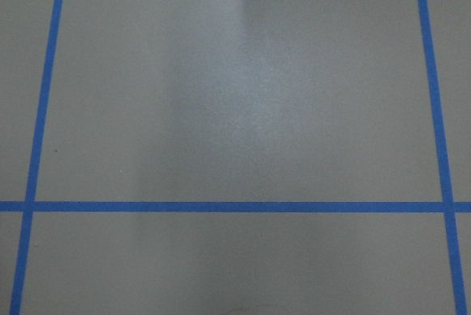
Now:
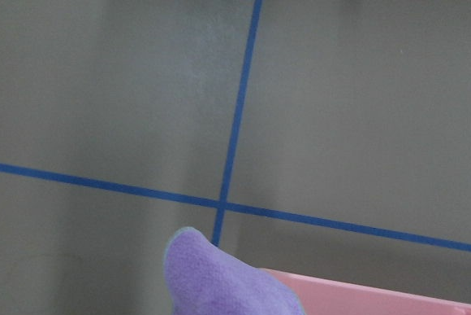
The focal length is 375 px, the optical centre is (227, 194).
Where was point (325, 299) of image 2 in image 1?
out of view
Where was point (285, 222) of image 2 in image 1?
out of view
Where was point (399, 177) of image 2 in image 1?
out of view
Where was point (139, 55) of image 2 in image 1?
[277, 35]
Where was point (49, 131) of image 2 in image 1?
[190, 141]
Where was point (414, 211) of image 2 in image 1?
out of view
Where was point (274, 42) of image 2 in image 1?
out of view
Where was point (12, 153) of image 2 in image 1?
[152, 174]
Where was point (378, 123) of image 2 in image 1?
out of view
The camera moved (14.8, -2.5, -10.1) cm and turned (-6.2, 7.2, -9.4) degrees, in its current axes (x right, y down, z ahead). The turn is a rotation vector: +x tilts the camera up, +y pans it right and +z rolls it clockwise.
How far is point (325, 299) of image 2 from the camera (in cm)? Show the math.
In image 1: out of view, so can't triangulate
Depth: about 47.2 cm
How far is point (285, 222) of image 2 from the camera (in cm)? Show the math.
In image 1: out of view, so can't triangulate
Depth: about 48.0 cm
